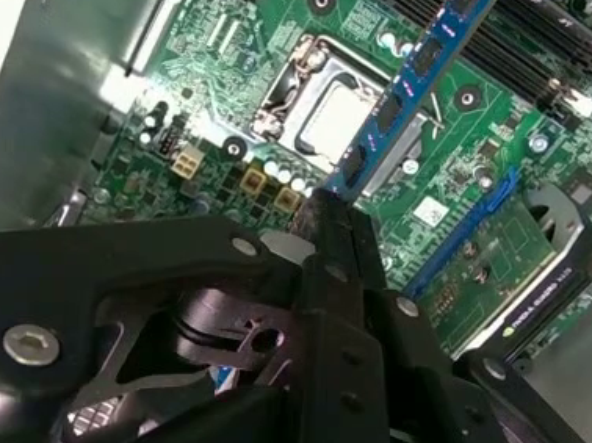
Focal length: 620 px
(1) Please report the distance between the lens and the ram at (x=423, y=66).
Solution: I'd say 17.3cm.
(2) Please report the distance between the lens and the processor socket at (x=329, y=113).
Solution: I'd say 27.5cm.
(3) Please report the distance between the lens and the spot at pixel (x=484, y=118).
Solution: I'd say 27.7cm.
(4) Please report the distance between the lens and the spot at pixel (x=420, y=90).
Solution: I'd say 17.1cm.
(5) Please report the distance between the lens and the spot at pixel (x=417, y=262).
Solution: I'd say 31.0cm.
(6) Please report the distance between the lens and the spot at pixel (x=483, y=423).
Solution: I'd say 9.2cm.
(7) how far away is the spot at pixel (x=489, y=188) from the camera in this shot
Solution: Its depth is about 28.9cm.
